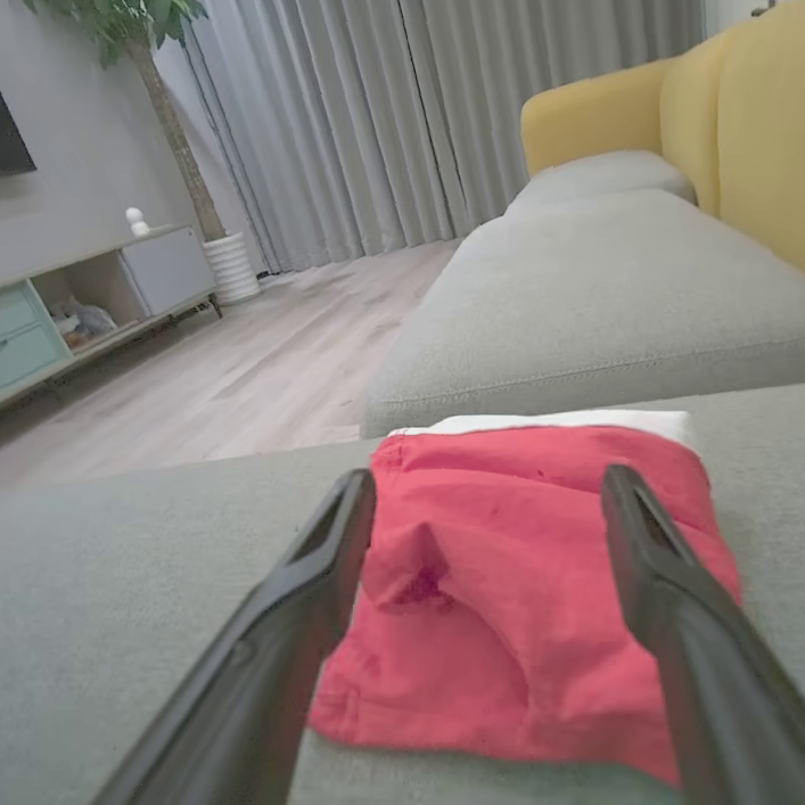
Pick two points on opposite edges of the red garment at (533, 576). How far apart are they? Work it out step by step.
Physical size ≈ 13.3 cm
Endpoints: (511, 758), (553, 426)
Size in the image = sqrt((553 - 511)^2 + (758 - 426)^2) = 335 px
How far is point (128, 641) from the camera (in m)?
0.279
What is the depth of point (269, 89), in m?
3.394
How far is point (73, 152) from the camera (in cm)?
257.9
